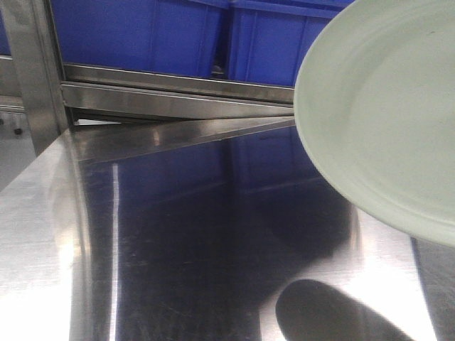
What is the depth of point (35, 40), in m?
0.57
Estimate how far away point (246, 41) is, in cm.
68.5
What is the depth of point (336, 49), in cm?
29.2
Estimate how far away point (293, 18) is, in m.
0.68
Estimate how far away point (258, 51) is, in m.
0.69
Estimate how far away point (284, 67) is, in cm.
71.1
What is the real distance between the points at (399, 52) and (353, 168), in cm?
11.0
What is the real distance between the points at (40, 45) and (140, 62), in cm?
20.0
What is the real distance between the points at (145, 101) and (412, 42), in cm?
46.0
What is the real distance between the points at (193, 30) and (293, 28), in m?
0.20
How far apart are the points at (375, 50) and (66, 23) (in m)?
0.60
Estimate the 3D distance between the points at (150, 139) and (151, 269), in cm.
41.1
